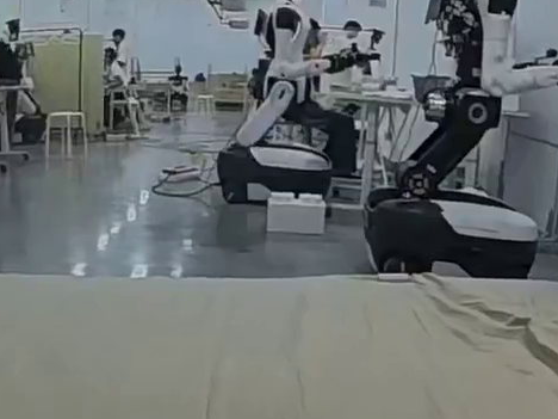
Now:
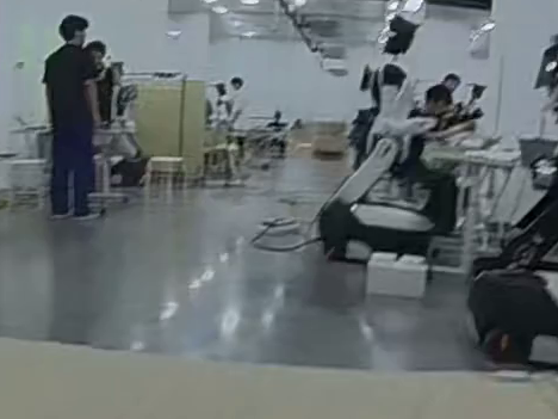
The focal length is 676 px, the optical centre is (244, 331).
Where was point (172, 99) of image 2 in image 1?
[69, 54]
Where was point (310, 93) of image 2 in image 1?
[210, 46]
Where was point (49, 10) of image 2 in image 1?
out of view
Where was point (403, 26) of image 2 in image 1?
out of view
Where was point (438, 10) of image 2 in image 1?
out of view
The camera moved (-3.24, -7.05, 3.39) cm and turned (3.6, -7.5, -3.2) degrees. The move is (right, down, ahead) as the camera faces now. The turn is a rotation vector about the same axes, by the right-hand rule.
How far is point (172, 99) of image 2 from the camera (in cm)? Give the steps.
In image 1: (69, 54)
Lens distortion: too large to triangulate
Estimated depth ≈ 662.9 cm
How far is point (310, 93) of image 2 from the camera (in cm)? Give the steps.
In image 1: (210, 46)
Lens distortion: too large to triangulate
Estimated depth ≈ 667.8 cm
